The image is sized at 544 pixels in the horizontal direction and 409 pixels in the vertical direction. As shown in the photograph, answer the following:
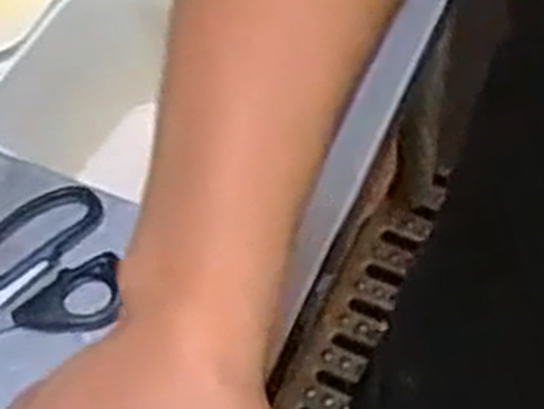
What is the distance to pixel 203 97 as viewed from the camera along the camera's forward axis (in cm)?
38.7

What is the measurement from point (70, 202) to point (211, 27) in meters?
0.371

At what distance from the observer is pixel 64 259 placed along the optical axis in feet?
2.358

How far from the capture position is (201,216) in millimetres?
382

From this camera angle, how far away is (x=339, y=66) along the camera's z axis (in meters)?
0.388

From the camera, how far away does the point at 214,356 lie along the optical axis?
1.226 feet

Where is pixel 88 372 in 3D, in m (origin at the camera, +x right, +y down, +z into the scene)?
(-0.063, 0.058, 0.388)

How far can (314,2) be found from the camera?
0.387 m

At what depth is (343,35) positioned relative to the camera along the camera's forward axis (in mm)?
387

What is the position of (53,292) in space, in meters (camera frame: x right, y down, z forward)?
(-0.137, 0.055, 0.711)

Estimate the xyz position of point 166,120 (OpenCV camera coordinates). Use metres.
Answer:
(-0.037, -0.029, 0.402)

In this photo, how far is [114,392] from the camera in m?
0.375

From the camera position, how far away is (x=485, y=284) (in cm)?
39.1
